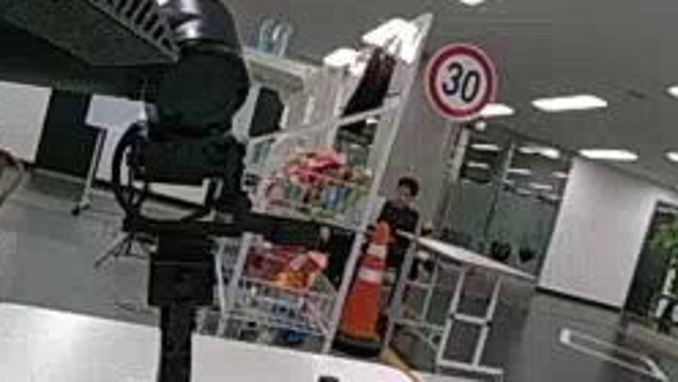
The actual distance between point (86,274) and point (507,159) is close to 3.99 metres.
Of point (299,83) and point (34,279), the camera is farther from point (34,279).
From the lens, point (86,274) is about 3.83 metres away.
